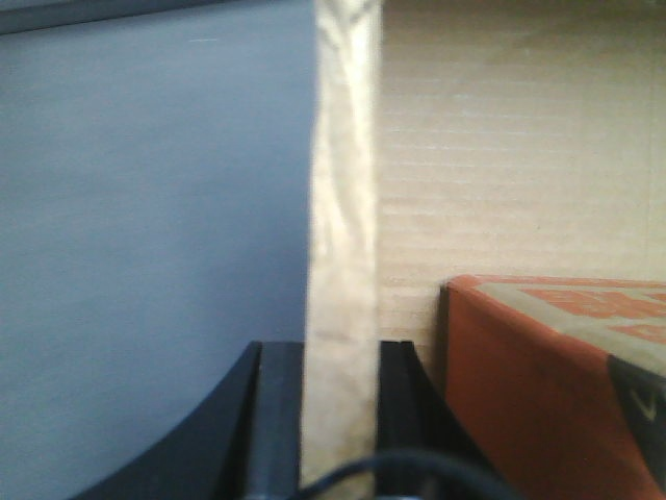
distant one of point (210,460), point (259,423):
point (259,423)
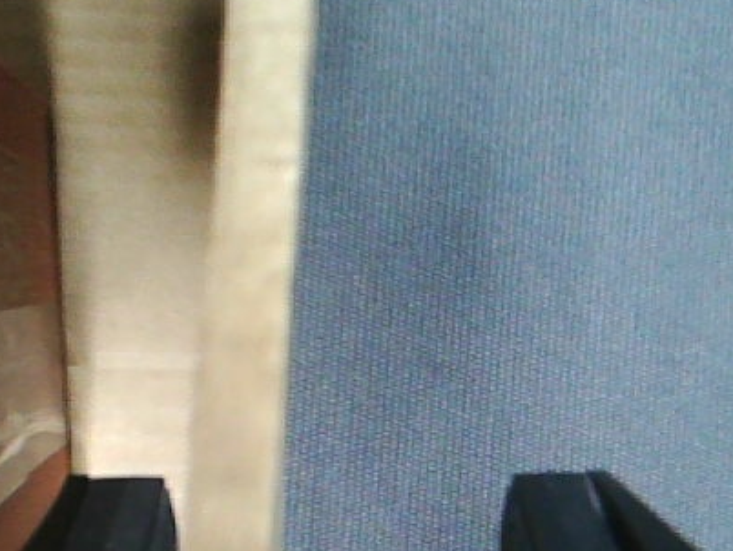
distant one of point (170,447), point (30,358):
point (170,447)
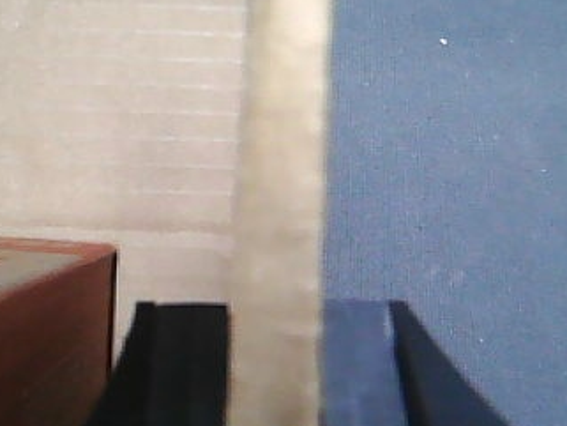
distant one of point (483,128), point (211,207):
point (483,128)
